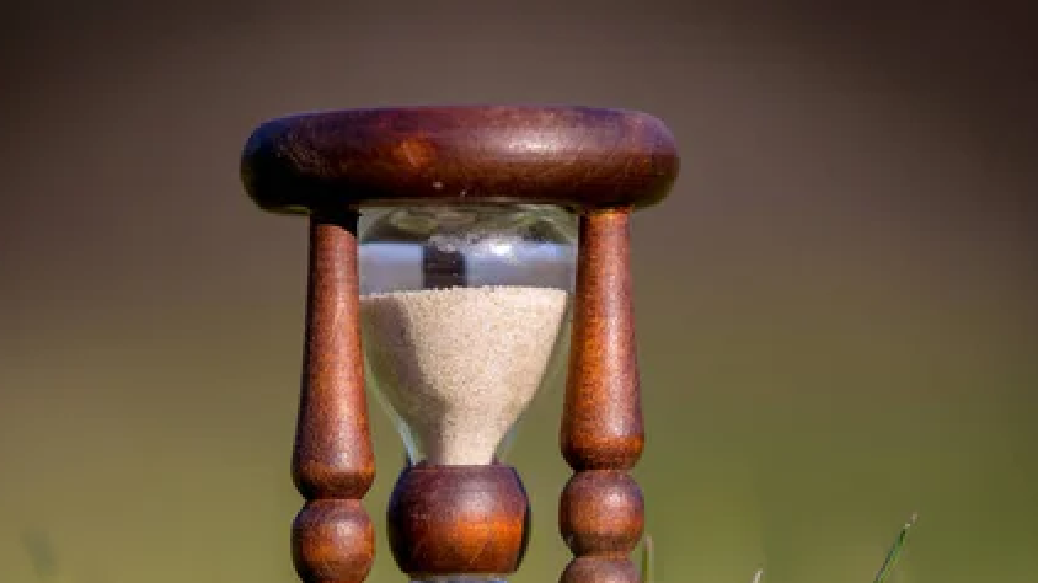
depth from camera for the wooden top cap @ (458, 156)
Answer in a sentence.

It's roughly 0.440 meters from the lens.

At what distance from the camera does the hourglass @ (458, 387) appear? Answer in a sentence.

It's about 0.459 meters away.

